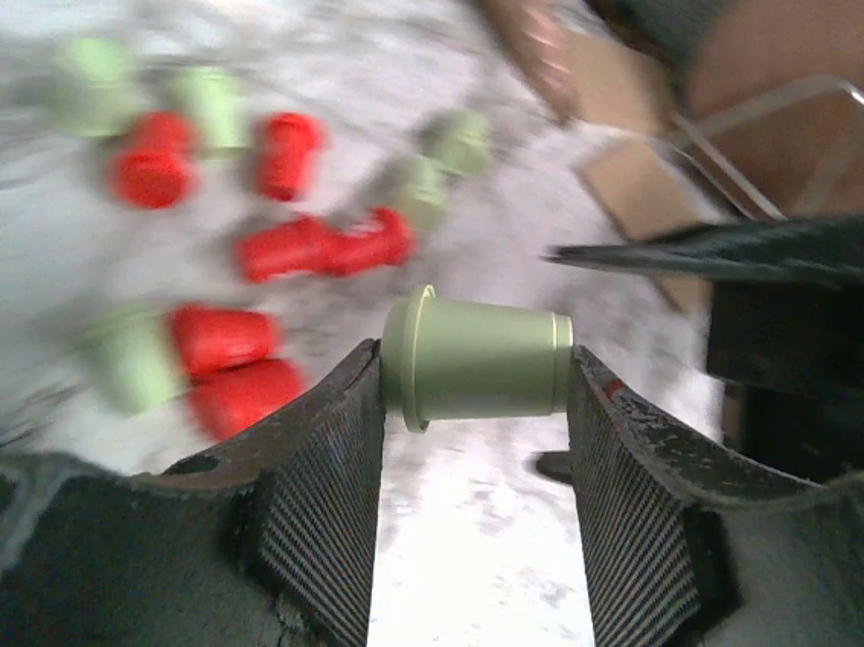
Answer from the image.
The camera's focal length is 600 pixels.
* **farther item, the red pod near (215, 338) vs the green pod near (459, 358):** the red pod
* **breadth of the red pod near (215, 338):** 2.8cm
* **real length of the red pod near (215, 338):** 4.2cm
